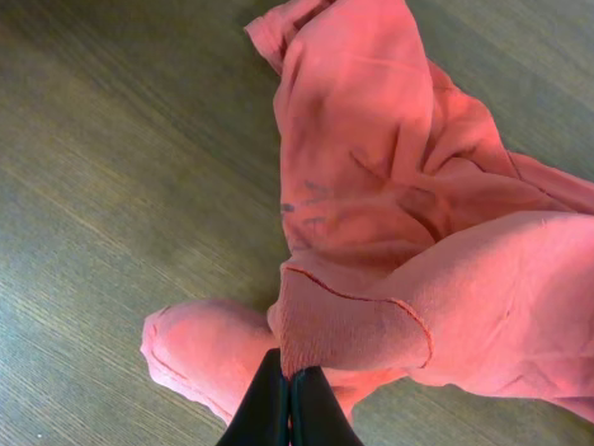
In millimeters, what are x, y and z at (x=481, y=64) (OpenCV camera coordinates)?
(187, -160, 416)

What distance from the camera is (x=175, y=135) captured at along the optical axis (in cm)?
35.3

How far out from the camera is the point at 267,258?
343 millimetres

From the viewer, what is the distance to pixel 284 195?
1.111 ft

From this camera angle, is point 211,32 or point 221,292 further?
point 211,32

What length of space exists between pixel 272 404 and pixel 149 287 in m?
0.282

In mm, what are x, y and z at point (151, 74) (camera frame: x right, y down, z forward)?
(-128, -130, 360)

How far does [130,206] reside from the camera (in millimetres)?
335

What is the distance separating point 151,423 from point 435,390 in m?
0.228

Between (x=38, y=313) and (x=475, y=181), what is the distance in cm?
36.3

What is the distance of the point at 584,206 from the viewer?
346 millimetres

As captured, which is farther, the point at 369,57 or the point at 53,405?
the point at 369,57

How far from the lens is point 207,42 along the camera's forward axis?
37.5 cm

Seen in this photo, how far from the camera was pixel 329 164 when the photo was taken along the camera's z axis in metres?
0.341

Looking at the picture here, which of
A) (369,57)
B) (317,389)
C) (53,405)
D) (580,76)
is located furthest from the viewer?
(580,76)

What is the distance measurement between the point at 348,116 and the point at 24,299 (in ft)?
0.954

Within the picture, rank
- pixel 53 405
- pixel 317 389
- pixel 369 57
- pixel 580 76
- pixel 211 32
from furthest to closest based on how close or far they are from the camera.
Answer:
pixel 580 76, pixel 211 32, pixel 369 57, pixel 53 405, pixel 317 389

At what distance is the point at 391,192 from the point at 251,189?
11.8cm

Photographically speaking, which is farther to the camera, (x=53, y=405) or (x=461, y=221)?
(x=461, y=221)

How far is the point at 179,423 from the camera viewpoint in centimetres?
30.8

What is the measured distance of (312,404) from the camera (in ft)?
0.220

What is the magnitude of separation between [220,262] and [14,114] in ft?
0.686

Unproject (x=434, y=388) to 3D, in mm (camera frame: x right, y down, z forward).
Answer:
(115, 138, 342)
